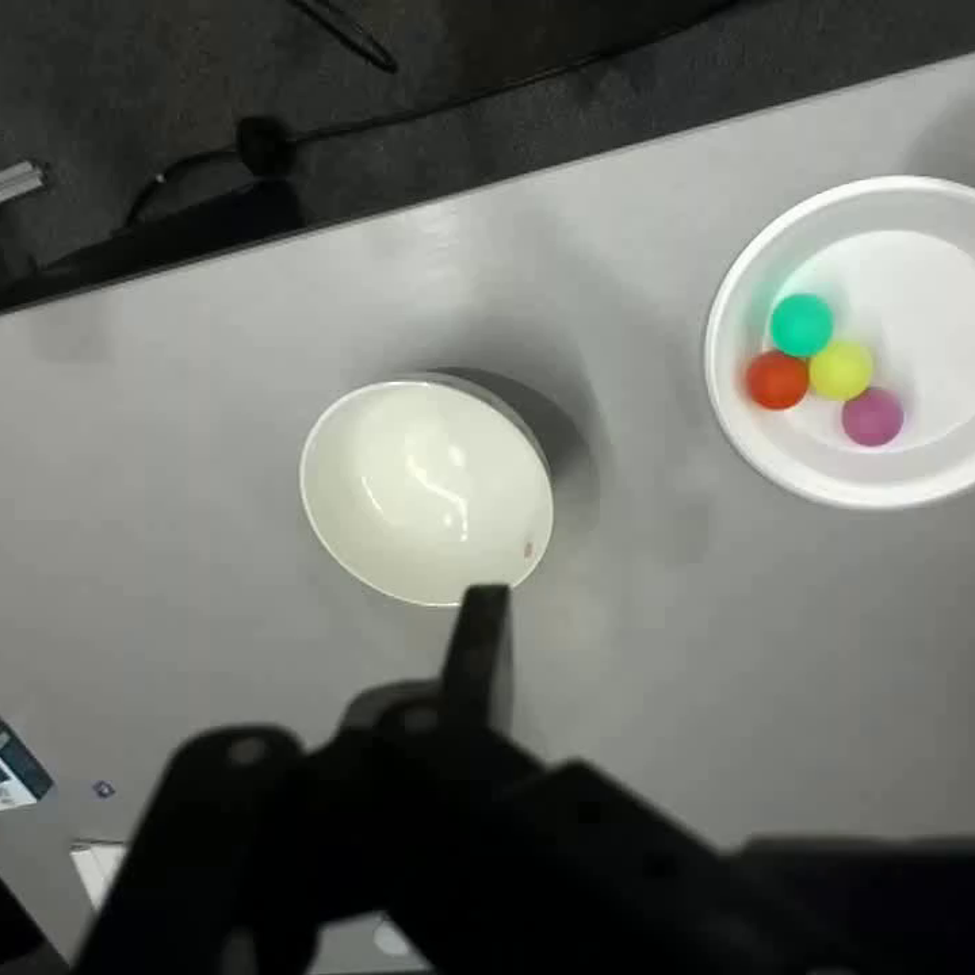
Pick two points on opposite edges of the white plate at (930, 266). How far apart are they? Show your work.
True span ≈ 21.9 cm
Opposite edges: (891, 176), (891, 507)
Apparent span = 507 − 176 = 331 px
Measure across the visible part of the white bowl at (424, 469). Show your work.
True span ≈ 16.9 cm
Opposite edges: (312, 528), (540, 452)
Apparent span = √((540 − 312)² + (528 − 452)²) = 240 px
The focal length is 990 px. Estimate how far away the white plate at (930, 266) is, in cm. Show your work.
Depth = focal length × true span ÷ apparent span = 990 × 21.9 ÷ 331 = 65.5 cm
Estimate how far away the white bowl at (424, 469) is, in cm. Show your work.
Depth = focal length × true span ÷ apparent span = 990 × 16.9 ÷ 240 = 69.7 cm
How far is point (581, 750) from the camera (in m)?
0.868
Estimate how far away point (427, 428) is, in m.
0.715
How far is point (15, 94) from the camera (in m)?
1.434
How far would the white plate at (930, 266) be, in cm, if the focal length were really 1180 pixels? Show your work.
Depth = focal length × true span ÷ apparent span = 1180 × 21.9 ÷ 331 = 78.1 cm
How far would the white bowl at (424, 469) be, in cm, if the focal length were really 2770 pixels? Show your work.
Depth = focal length × true span ÷ apparent span = 2770 × 16.9 ÷ 240 = 195.1 cm
